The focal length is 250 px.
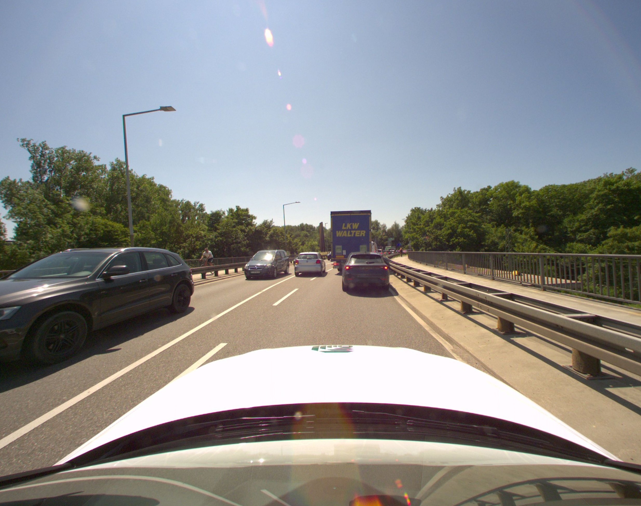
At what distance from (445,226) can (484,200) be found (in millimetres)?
24439

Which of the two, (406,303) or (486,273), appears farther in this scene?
(486,273)

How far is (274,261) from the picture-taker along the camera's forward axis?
14806 mm

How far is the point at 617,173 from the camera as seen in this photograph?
56.3 m

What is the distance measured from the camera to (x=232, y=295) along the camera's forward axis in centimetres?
881

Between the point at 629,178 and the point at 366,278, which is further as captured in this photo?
the point at 629,178

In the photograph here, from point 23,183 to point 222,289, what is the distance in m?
68.3

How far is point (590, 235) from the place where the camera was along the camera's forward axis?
4755 centimetres

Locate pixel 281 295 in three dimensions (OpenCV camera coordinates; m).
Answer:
(-1.31, 1.41, 8.57)

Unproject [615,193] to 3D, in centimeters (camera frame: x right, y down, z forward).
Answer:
(5812, -1162, 4767)

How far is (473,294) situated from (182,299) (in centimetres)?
670

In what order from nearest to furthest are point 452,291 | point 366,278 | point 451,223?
point 452,291 < point 366,278 < point 451,223

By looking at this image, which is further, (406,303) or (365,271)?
(365,271)

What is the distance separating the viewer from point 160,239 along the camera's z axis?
153 ft

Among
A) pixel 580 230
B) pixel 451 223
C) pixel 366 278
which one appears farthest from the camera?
pixel 580 230

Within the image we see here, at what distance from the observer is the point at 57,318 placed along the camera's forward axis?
3.70 metres

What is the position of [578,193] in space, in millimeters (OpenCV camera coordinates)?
(56199, -12860, 52956)

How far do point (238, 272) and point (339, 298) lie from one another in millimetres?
11471

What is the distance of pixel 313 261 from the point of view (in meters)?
14.8

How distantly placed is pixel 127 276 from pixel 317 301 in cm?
451

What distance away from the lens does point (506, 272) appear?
8.02 metres

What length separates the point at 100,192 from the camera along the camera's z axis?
50027mm

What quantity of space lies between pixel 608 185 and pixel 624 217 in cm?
705
